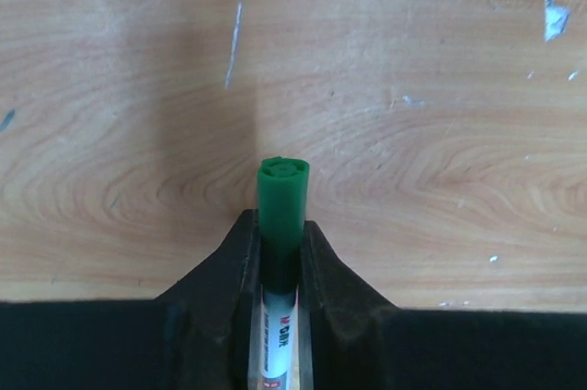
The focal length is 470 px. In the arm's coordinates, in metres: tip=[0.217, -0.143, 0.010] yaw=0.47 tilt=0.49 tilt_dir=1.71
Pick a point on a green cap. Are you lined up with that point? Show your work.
Green cap: at (283, 187)
Going straight down, the gripper lands at: (279, 221)
Error right in the image: about -0.004 m
Error up in the image: about 0.026 m
Image right, in the arm's axes = (cos(yaw), sin(yaw)) = (cos(0.47), sin(0.47)) = (0.892, 0.453)
Image up, in the arm's axes = (-sin(yaw), cos(yaw)) = (-0.453, 0.892)
Move = error right * image right + error up * image up = -0.004 * (0.892, 0.453) + 0.026 * (-0.453, 0.892) = (-0.015, 0.021) m
Goal = tip + move = (0.217, -0.143) + (-0.015, 0.021) = (0.202, -0.122) m
Distance to move = sqrt((-0.015)^2 + 0.021^2) = 0.026 m
Lined up (within 0.02 m)? 0.026 >= 0.02, so no
